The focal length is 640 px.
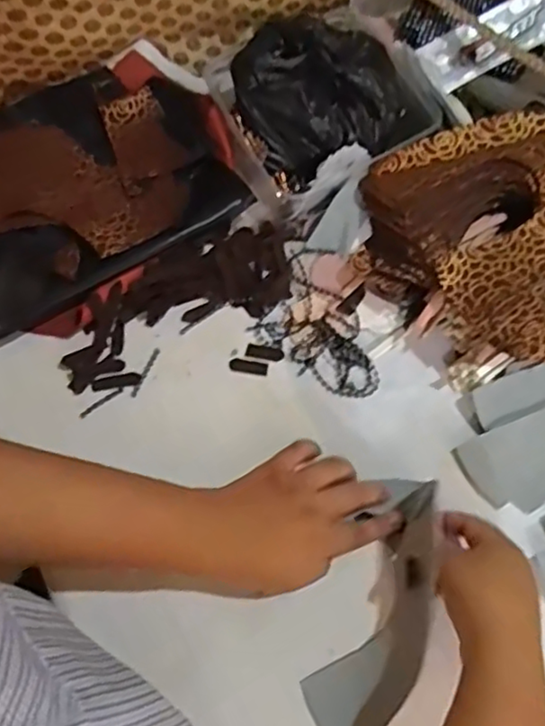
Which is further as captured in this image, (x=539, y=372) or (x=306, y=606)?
(x=539, y=372)

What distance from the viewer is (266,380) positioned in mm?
512

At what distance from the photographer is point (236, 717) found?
1.358 ft

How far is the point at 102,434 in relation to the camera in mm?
485

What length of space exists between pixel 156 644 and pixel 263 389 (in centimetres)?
19.6

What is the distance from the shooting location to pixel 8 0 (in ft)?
1.618

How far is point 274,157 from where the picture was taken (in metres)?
0.523

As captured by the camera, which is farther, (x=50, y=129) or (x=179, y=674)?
(x=50, y=129)

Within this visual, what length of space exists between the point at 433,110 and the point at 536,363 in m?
0.234

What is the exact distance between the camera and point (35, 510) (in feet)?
1.112

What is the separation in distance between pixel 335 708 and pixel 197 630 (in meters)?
0.102

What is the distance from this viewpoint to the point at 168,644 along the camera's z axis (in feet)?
1.358

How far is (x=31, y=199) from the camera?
523 mm

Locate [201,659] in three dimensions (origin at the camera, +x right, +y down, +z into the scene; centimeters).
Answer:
(-4.6, 19.0, 42.0)

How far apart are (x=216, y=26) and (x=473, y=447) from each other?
47.1 cm

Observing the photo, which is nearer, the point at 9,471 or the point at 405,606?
the point at 9,471

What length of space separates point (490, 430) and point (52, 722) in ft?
1.230

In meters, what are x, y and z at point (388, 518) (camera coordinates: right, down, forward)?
(0.083, 0.111, 0.471)

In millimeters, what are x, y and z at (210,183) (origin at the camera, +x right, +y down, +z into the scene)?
(-54, -158, 547)

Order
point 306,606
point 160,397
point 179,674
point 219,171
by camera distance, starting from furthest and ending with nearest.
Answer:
1. point 219,171
2. point 160,397
3. point 306,606
4. point 179,674

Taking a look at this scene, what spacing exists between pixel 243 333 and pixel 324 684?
0.844 ft

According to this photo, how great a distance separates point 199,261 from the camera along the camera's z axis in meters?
0.535

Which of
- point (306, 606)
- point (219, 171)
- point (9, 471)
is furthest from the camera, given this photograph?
point (219, 171)
